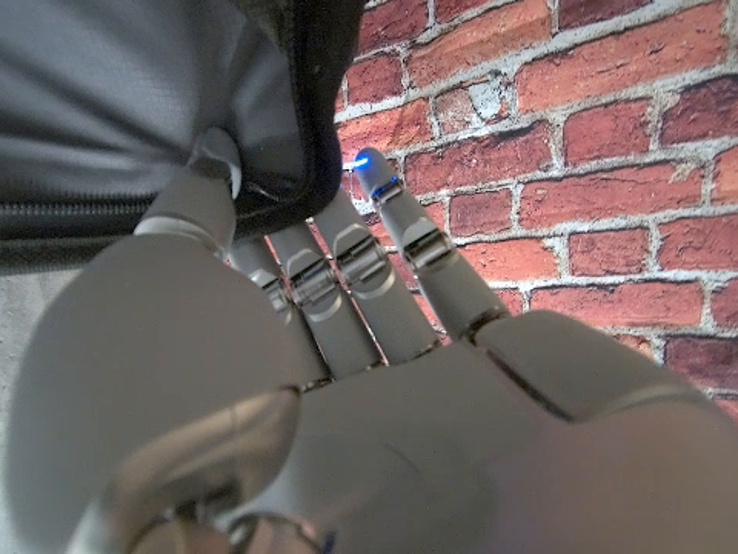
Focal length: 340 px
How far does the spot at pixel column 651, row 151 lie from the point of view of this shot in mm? 457 millimeters
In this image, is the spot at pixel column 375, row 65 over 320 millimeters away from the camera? yep
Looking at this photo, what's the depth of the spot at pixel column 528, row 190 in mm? 503 millimeters
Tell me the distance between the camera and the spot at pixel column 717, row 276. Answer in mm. 463 millimeters
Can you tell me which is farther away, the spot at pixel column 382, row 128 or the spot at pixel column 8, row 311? the spot at pixel column 8, row 311
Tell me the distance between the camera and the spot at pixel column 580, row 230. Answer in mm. 496 millimeters
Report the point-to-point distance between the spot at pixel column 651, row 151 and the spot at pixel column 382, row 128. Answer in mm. 330 millimeters
